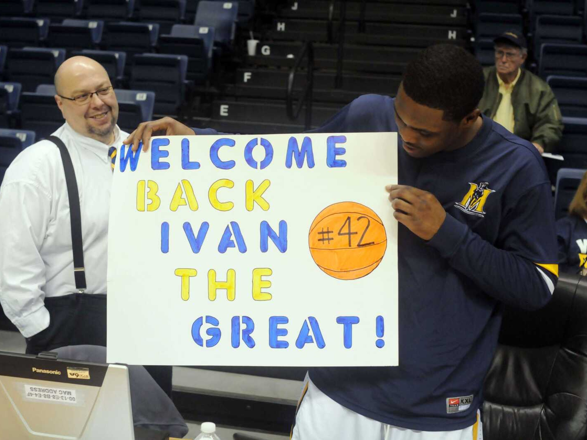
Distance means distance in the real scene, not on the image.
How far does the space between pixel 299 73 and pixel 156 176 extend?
5529mm

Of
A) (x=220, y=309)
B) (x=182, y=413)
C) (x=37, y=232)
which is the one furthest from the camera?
(x=182, y=413)

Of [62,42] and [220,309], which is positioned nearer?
[220,309]

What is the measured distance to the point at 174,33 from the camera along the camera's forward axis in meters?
7.15

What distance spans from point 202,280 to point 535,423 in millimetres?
1243

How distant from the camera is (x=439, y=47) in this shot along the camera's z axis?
46.7 inches

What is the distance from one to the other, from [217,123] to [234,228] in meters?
5.17

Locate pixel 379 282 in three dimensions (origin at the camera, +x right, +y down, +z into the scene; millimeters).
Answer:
(194, 142, 1436)

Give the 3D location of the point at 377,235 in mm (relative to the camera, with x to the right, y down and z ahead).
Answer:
(190, 35, 1436)

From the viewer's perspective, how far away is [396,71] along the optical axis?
6.90 metres

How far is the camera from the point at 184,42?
21.8 feet

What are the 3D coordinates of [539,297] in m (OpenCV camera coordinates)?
(0.51, 0.16, 1.32)

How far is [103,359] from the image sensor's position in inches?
66.5

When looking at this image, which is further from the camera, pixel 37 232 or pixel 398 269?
pixel 37 232

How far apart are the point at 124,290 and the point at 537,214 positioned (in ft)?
3.07

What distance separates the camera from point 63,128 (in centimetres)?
212

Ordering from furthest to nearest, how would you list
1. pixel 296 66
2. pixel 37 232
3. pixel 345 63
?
1. pixel 345 63
2. pixel 296 66
3. pixel 37 232

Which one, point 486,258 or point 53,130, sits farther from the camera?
point 53,130

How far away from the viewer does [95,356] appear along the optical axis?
168 cm

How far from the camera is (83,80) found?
2.03 m

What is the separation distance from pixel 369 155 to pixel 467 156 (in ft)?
0.75

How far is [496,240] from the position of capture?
135cm

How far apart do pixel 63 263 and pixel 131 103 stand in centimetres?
321
